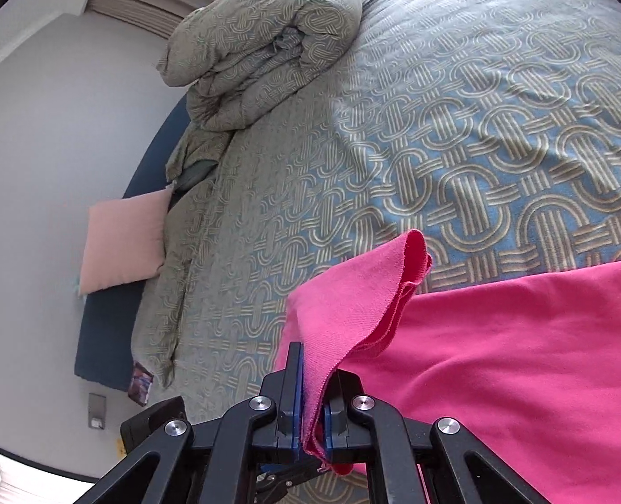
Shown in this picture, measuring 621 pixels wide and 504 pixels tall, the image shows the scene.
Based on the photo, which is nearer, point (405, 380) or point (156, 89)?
point (405, 380)

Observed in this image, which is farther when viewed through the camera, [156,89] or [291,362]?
[156,89]

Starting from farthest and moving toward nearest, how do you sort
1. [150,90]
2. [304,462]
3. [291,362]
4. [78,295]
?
[150,90] > [78,295] > [304,462] > [291,362]

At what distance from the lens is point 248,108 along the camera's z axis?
2.530ft

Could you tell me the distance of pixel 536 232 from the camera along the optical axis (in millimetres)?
153

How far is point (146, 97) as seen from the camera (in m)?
1.31

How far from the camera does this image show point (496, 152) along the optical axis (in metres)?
0.20

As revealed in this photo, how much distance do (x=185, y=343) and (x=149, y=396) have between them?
0.34 metres

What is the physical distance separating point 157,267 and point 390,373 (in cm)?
88.8

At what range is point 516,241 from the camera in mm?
165

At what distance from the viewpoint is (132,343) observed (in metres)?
0.75

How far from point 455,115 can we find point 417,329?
0.24 m

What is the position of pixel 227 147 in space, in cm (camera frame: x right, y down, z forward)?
(-30.1, -38.9, 92.5)

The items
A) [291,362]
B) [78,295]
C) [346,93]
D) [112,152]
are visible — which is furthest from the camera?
[112,152]

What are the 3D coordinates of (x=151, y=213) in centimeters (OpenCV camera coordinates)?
(-61.7, -16.1, 93.3)

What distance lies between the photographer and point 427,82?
300 millimetres

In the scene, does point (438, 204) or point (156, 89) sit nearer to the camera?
point (438, 204)

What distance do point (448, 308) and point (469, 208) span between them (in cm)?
9.2

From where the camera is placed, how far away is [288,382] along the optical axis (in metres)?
0.09

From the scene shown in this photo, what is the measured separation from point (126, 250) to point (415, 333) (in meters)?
1.00

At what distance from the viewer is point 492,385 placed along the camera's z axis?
0.420 feet

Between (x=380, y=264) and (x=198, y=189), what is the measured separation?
0.86 m

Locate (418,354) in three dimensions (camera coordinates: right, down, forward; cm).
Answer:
(7.9, 7.3, 17.8)
